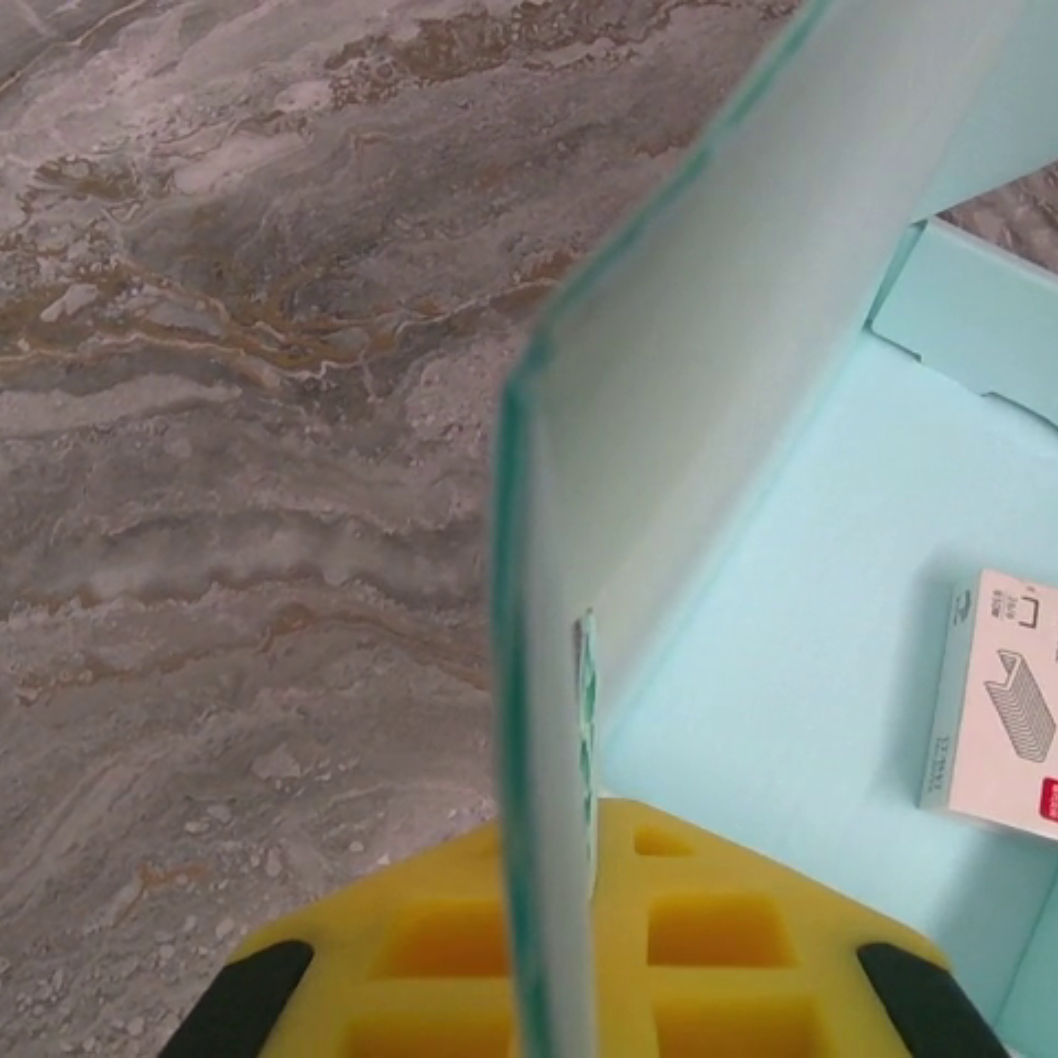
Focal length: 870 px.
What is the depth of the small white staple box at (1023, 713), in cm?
19.2
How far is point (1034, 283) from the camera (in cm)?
19.4
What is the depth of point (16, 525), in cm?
21.6
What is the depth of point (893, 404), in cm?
22.6
